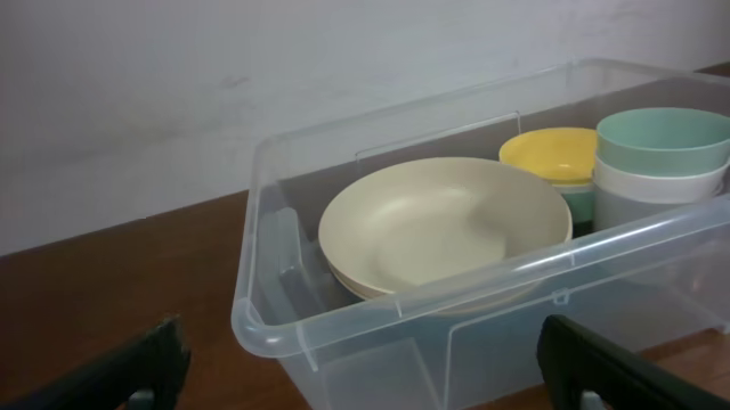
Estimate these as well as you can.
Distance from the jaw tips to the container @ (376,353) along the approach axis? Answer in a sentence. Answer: Ignoring sideways offset, the container @ (376,353) is ahead of the fingertips along the approach axis by 5.5 centimetres.
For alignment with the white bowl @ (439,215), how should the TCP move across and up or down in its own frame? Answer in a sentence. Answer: The alignment correction needed for the white bowl @ (439,215) in the gripper's own frame is 7.6 centimetres to the right and 10.6 centimetres down.
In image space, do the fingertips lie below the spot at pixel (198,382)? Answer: No.
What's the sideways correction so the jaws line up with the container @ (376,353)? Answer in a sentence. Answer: The lateral offset of the container @ (376,353) from the gripper fingertips is 0.6 centimetres to the right.
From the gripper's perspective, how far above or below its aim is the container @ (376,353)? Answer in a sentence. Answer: Seen from the wrist camera, the container @ (376,353) sits off the gripper axis vertically, at 6.7 centimetres down.
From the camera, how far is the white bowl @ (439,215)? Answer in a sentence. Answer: The white bowl @ (439,215) is at a depth of 38.4 centimetres.
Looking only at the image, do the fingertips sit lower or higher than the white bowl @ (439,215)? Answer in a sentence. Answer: The fingertips are lower in the image.
